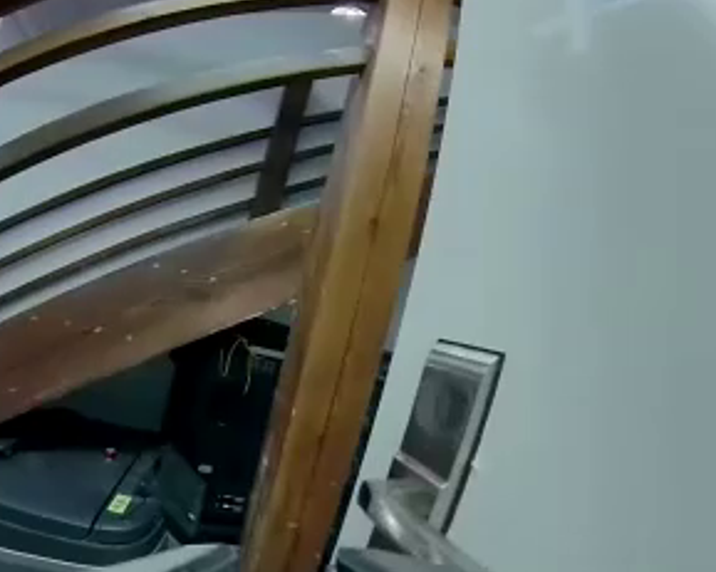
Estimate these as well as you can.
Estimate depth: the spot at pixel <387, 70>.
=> 75.2 centimeters
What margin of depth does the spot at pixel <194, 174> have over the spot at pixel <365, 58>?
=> 114.8 centimeters
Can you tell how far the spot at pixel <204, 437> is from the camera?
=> 110.0 centimeters
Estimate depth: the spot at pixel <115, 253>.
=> 173.3 centimeters
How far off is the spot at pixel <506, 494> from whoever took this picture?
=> 22.1 centimeters
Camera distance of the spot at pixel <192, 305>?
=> 71.0 centimeters
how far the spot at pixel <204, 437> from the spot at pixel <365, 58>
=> 117.1 centimeters
